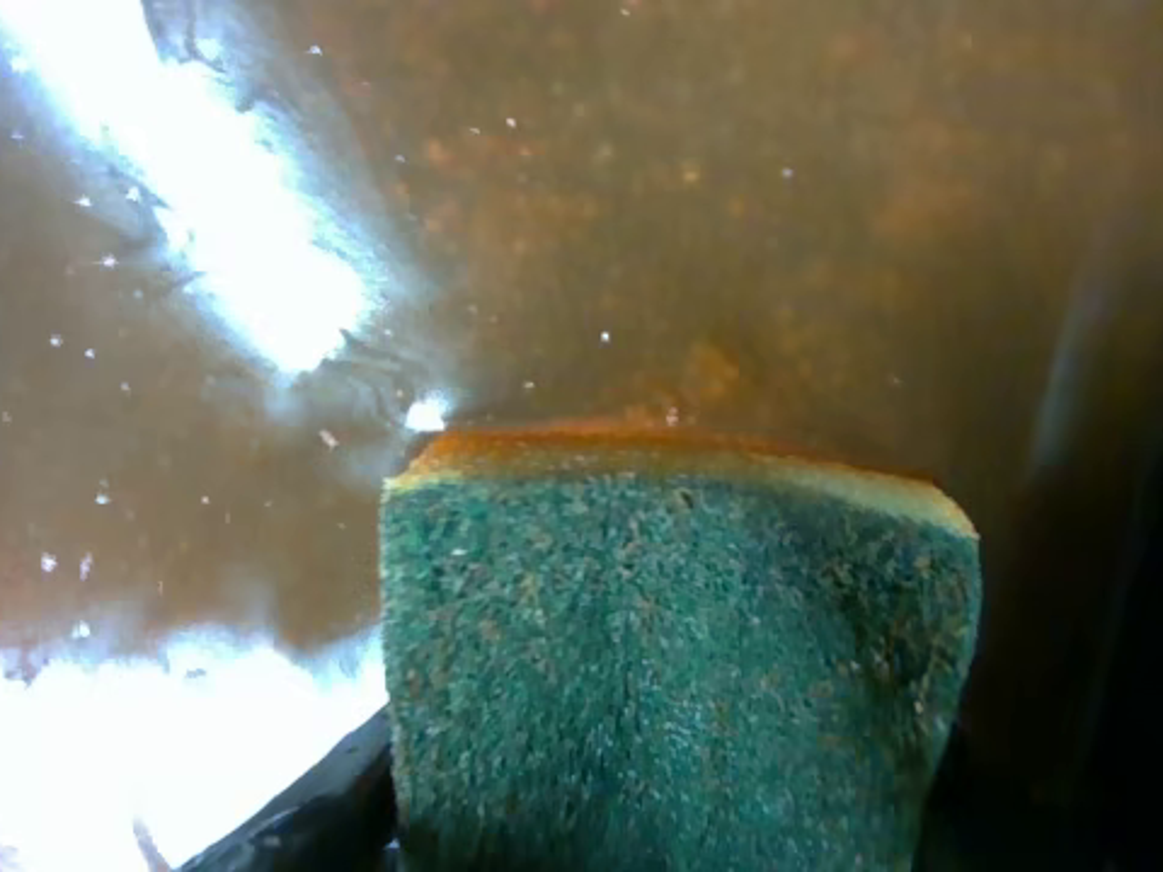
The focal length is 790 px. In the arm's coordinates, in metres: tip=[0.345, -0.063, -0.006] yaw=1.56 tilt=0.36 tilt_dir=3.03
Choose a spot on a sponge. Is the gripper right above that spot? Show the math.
Sponge: pixel (674, 655)
Going straight down, the gripper lands at: (657, 716)
Error right in the picture ≈ 0.001 m
Error up in the picture ≈ 0.018 m
Picture right, in the arm's axes = (cos(yaw), sin(yaw)) = (cos(1.56), sin(1.56)) = (0.011, 1.000)
Picture up, in the arm's axes = (-sin(yaw), cos(yaw)) = (-1.000, 0.011)
Move = error right × picture right + error up × picture up = 0.001 × (0.011, 1.000) + 0.018 × (-1.000, 0.011) = (-0.018, 0.001) m
Goal = tip + move = (0.345, -0.063) + (-0.018, 0.001) = (0.327, -0.062) m
Length of the move = √((-0.018)² + 0.001²) = 0.018 m
Lined up (within 0.02 m)? 0.018 < 0.02, so yes
